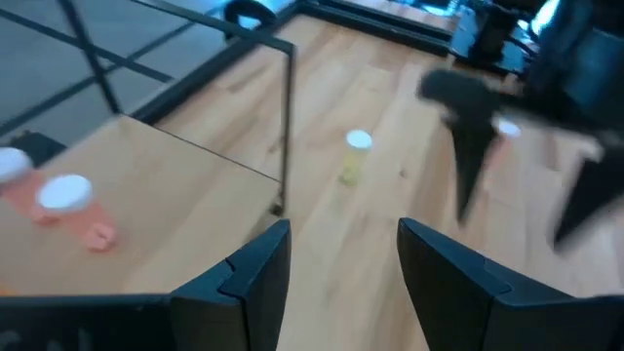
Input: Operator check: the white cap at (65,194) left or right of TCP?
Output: Left, as far as I can tell.
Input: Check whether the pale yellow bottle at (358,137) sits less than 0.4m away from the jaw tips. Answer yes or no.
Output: yes
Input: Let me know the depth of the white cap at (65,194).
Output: The camera is 0.193m from the white cap at (65,194).
